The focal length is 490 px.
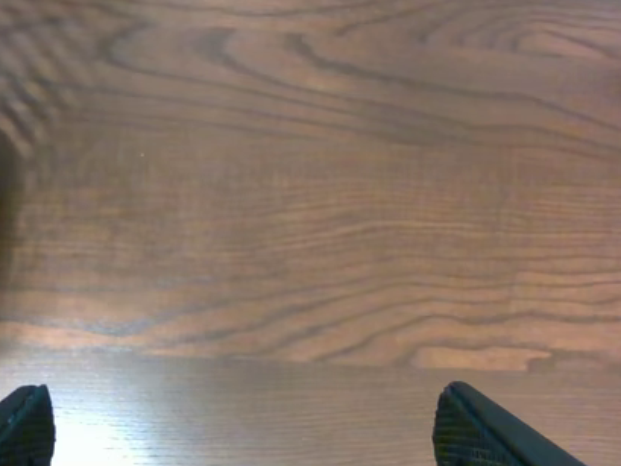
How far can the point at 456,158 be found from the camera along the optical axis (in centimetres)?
46.1

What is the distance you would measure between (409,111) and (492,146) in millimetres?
82

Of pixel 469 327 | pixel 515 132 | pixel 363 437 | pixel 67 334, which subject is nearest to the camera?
pixel 67 334

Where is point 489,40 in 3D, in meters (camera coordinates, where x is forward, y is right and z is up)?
(0.484, 0.164, 0.179)

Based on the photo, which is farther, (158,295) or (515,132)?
(515,132)

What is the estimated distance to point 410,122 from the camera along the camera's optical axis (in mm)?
460

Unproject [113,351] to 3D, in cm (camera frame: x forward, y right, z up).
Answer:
(38.8, -16.3, -9.8)

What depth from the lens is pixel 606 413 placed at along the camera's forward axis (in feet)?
1.469

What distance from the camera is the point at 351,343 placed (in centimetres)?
42.1

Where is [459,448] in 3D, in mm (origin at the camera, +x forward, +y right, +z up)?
(74, 22, -32)

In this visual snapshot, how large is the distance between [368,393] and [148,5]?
39.5 cm

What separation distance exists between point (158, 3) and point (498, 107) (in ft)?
1.064

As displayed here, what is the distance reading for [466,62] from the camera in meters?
0.477

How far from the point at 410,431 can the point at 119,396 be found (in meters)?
0.243

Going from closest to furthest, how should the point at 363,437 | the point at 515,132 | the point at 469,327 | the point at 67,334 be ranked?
the point at 67,334
the point at 363,437
the point at 469,327
the point at 515,132

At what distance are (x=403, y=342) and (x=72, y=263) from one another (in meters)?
0.288

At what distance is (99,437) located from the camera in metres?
0.377

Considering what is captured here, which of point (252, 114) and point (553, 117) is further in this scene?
point (553, 117)

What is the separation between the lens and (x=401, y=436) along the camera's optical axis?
0.417 metres

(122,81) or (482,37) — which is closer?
(122,81)

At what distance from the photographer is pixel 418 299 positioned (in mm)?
436

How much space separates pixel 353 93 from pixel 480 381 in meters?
0.274

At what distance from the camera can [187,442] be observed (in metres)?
0.388
